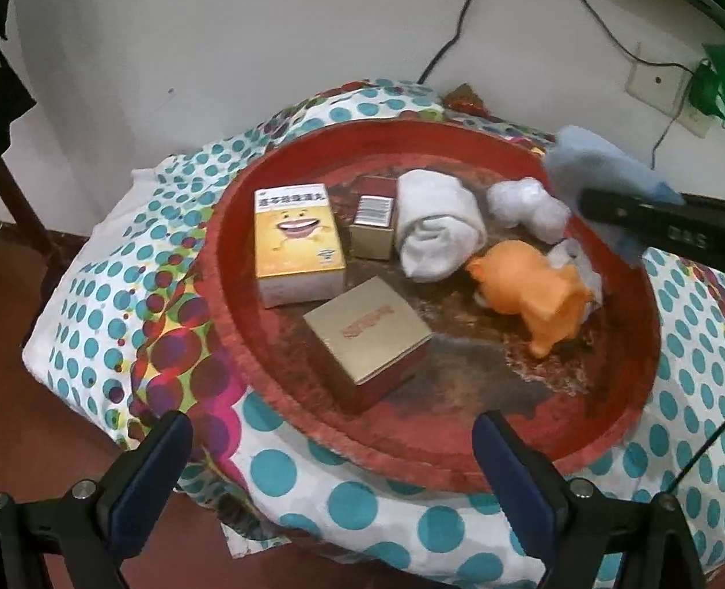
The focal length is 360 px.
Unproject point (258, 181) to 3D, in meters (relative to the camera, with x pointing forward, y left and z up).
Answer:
(0.256, 0.078, 0.088)

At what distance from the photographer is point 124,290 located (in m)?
0.343

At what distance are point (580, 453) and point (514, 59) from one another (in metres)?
0.469

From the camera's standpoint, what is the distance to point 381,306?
0.167 metres

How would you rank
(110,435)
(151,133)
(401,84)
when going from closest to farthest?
(110,435), (401,84), (151,133)

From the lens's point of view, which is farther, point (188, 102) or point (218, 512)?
point (188, 102)

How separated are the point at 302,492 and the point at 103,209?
41.54 inches

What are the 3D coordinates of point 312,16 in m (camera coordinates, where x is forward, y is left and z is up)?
(0.385, 0.060, 0.395)

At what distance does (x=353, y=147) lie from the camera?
322 millimetres

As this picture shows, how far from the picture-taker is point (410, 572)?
13.7 cm

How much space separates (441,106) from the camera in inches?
15.46

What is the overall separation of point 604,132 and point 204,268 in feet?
1.803

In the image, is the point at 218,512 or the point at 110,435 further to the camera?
the point at 218,512

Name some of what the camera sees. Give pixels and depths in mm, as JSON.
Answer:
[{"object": "red tray", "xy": [617, 430], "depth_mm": 136}]

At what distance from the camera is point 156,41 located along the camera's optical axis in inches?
16.77

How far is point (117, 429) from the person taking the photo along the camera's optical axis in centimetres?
29.2

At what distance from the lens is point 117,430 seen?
292 millimetres

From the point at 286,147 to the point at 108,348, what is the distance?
28.7 centimetres
